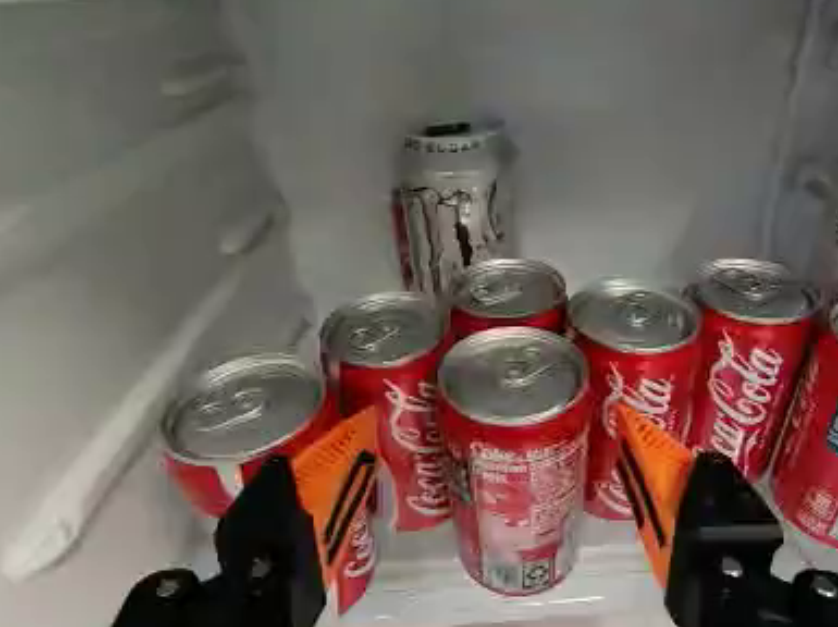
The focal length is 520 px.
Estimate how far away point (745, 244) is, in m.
0.422
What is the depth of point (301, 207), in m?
0.379
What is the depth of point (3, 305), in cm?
15.8
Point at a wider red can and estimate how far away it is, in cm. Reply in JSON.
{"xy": [501, 292], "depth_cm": 23.1}
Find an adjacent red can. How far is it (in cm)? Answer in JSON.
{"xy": [636, 329], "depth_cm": 20.7}
